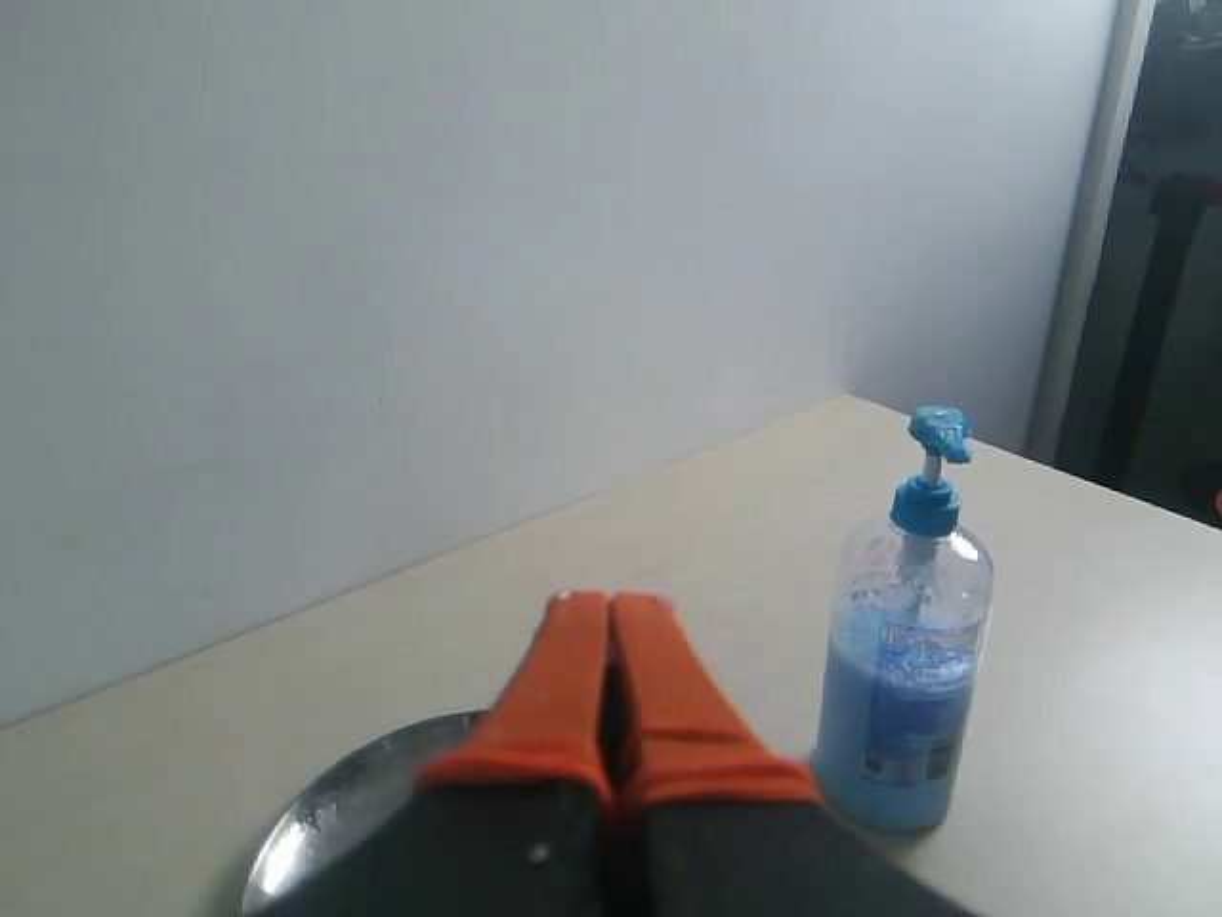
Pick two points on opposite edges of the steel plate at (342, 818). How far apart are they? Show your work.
True size ≈ 16.7 cm
Opposite edges: (245, 884), (462, 710)
Size in the image = √((462 − 245)² + (884 − 710)²) = 278 px
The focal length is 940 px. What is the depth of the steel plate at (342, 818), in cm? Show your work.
Distance = focal length × true size / size in the image = 940 × 16.7 / 278 = 56.5 cm
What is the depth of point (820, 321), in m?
1.107
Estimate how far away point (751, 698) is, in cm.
67.4
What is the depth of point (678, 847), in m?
0.067
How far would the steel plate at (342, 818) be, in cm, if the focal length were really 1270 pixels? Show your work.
Distance = focal length × true size / size in the image = 1270 × 16.7 / 278 = 76.3 cm
